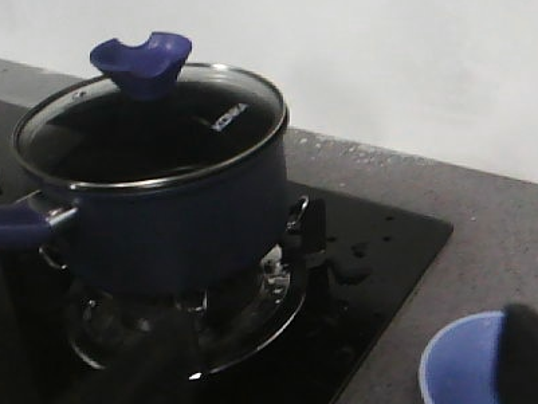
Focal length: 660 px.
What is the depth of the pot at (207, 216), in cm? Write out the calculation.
True span ≈ 15.4 cm
Edges: (90, 285), (136, 46)
Apparent span = √((136 - 90)² + (285 - 46)²) = 243 px
Distance = focal length · true span / apparent span = 660 · 15.4 / 243 = 41.8 cm
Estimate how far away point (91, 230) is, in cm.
38.5
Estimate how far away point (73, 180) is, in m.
0.370
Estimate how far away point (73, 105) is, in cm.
44.3
